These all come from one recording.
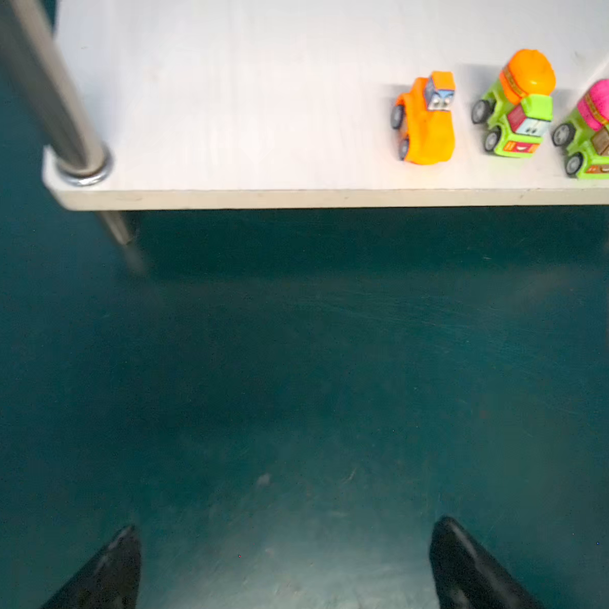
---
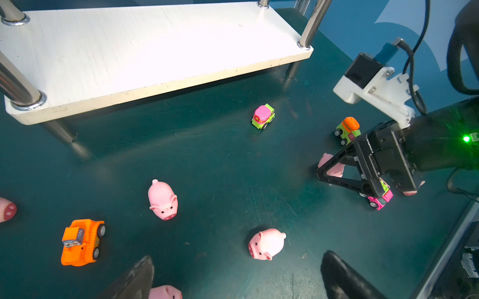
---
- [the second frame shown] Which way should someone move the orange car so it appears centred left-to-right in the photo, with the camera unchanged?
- Right
